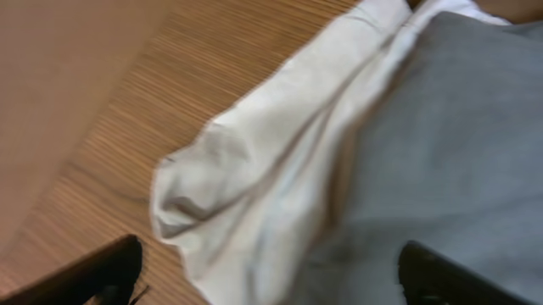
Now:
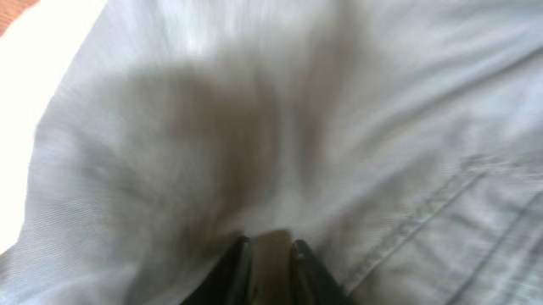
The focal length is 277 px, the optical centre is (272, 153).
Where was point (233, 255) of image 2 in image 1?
on the gripper
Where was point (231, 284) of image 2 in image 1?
on the gripper
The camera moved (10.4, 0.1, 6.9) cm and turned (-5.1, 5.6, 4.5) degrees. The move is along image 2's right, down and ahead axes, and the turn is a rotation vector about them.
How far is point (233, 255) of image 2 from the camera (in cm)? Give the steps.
Same point in image 1: it moves with the camera, so can't triangulate
Depth ≈ 7.8 cm
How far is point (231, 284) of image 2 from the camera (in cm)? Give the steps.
Same point in image 1: it moves with the camera, so can't triangulate
Depth ≈ 6.7 cm
